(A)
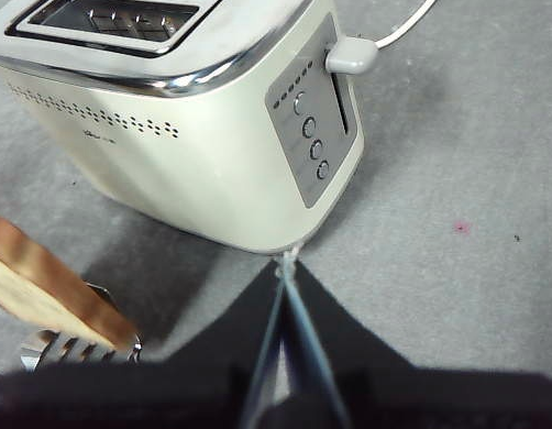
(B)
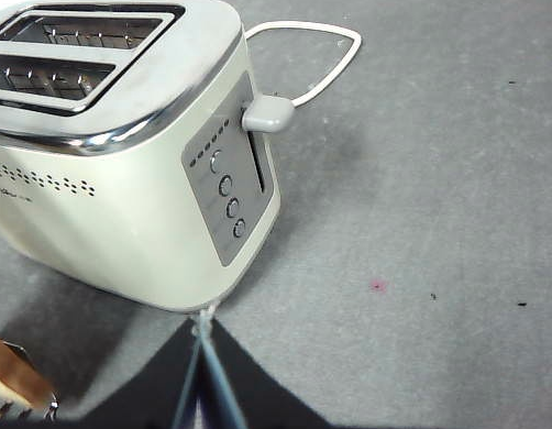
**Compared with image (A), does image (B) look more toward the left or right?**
Right

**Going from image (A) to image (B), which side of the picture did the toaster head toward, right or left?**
Left

